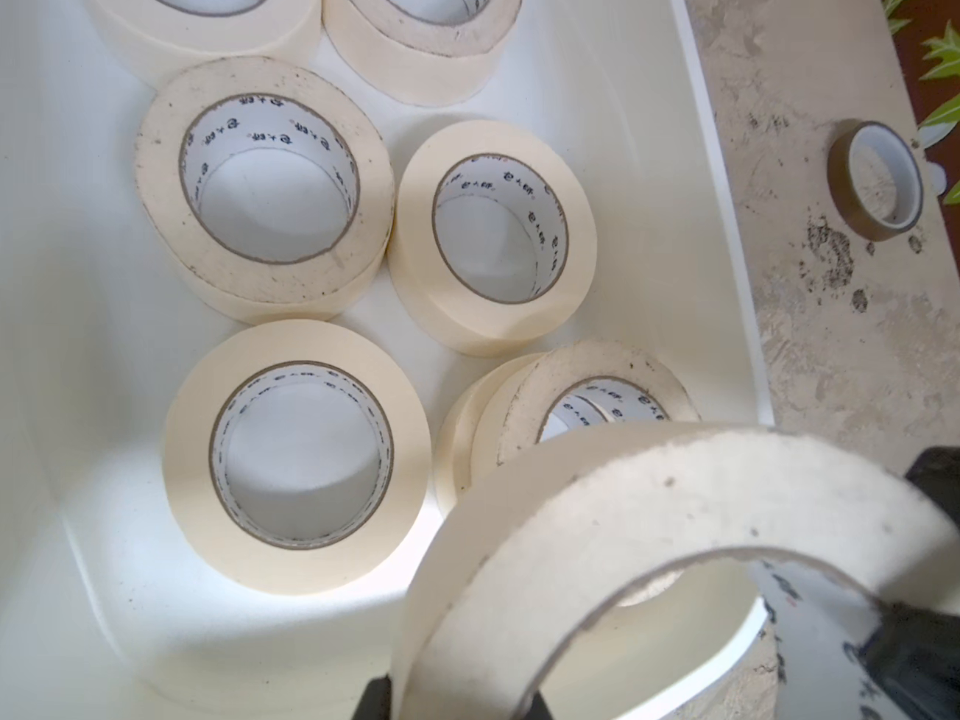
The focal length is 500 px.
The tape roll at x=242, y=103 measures 113mm across.
